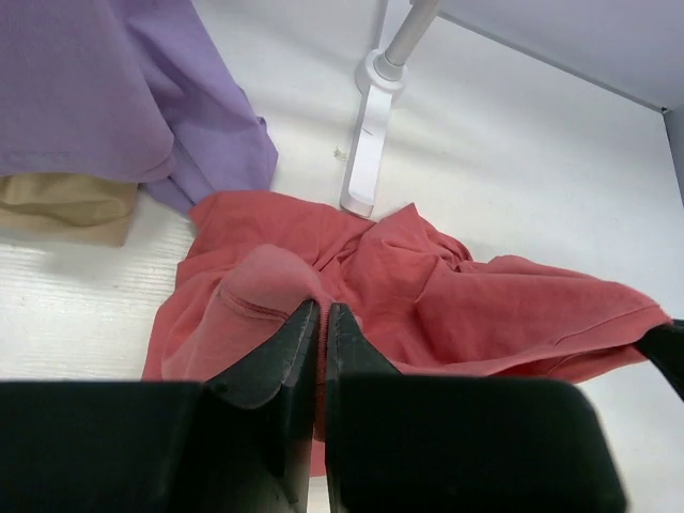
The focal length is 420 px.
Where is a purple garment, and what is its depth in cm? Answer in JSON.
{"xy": [120, 90], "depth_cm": 21.9}
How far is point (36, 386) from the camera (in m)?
0.034
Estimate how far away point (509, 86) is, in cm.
59.1
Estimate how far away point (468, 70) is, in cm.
56.6
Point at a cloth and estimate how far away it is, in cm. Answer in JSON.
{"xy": [440, 312], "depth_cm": 35.3}
